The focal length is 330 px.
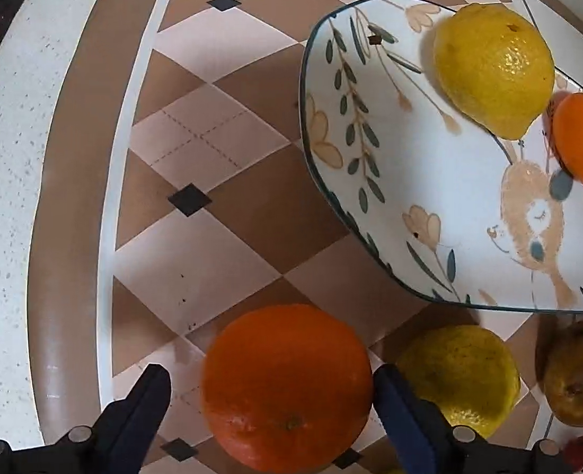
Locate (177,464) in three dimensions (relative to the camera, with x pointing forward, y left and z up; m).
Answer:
(0.123, 0.055, -0.110)

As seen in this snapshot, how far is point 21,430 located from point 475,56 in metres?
0.293

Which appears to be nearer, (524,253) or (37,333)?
(37,333)

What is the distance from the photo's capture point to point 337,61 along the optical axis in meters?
0.128

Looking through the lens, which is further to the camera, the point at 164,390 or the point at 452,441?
the point at 164,390

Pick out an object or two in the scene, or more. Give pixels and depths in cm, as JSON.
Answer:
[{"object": "checkered tablecloth", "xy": [214, 260], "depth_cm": 13.4}]

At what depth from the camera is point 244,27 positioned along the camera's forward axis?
5.74 inches

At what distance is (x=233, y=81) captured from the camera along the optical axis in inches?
5.60

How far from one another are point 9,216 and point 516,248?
0.880 feet

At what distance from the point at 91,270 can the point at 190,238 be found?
0.050m

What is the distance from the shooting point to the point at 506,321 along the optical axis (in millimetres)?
148

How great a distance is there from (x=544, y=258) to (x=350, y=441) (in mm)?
148

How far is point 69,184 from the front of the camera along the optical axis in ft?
0.424

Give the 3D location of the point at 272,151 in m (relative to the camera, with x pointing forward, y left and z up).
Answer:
(0.141, 0.008, 0.038)

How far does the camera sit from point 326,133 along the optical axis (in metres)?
0.121

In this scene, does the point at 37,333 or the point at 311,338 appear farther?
the point at 37,333

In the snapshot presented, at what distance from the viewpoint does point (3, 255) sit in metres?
0.122

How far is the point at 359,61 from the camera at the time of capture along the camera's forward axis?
0.135 metres
